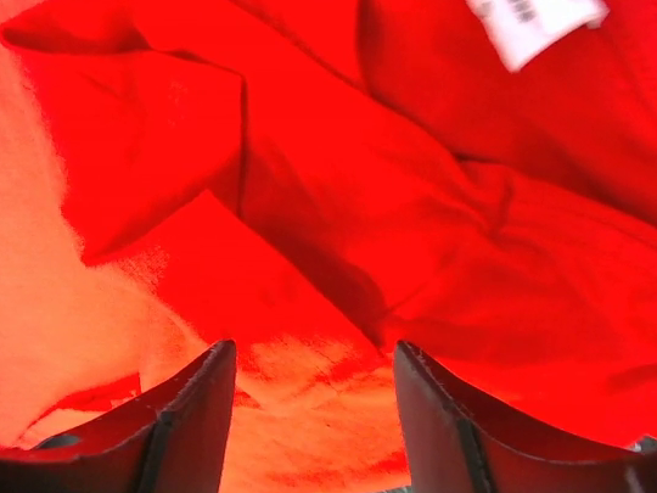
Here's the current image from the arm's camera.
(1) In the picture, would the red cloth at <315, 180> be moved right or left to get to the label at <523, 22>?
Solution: right
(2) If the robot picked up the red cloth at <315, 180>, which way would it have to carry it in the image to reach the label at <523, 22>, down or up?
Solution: up
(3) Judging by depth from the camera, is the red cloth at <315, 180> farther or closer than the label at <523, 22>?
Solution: farther
